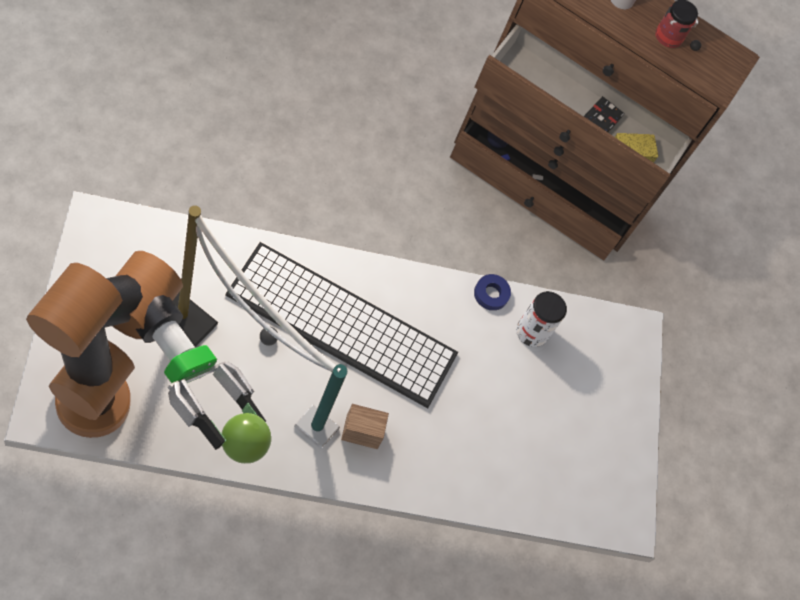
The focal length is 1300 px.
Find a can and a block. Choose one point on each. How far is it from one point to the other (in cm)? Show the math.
Can: at (541, 319), depth ≈ 240.7 cm
Block: at (365, 426), depth ≈ 230.9 cm
Offset in the image plane ≈ 37.5 cm
Depth offset = 240.7 − 230.9 = 9.8 cm
Straight-line distance = √(offset in the image plane² + depth offset²) = √(37.5² + 9.8²) = 38.8 cm
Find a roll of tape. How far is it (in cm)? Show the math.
Pixel: (489, 300)
Edge pixels: (479, 279), (504, 304)
Span in the image = √((504 − 479)² + (304 − 279)²) = 35 px
Physical span ≈ 7.0 cm
Distance = focal length × physical span / span in the image = 1300 × 7.0 / 35 = 260.0 cm
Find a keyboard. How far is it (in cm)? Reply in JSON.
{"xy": [347, 325], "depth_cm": 243.5}
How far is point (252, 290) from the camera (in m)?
2.10
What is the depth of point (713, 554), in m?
3.34
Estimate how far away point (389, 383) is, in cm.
240.6
